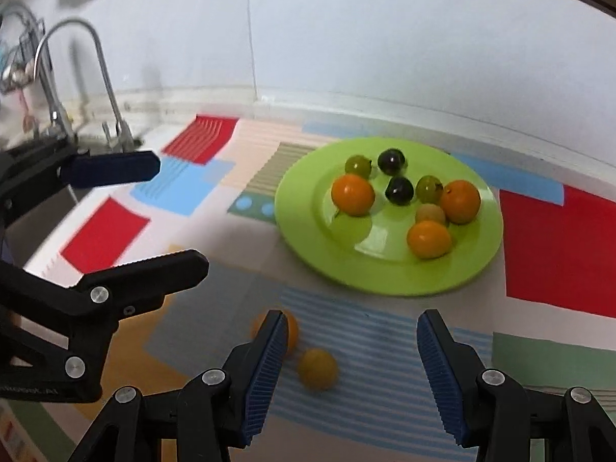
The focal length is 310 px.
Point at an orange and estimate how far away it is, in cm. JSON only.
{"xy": [459, 202], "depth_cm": 26.8}
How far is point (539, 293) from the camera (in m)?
0.242
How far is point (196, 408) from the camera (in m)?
0.062
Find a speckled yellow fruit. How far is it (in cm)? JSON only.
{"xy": [318, 370], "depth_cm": 17.6}
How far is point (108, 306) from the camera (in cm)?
8.0
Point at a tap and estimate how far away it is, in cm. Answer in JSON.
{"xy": [125, 143], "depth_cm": 39.7}
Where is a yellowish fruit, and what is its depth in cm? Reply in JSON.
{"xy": [428, 211], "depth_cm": 26.9}
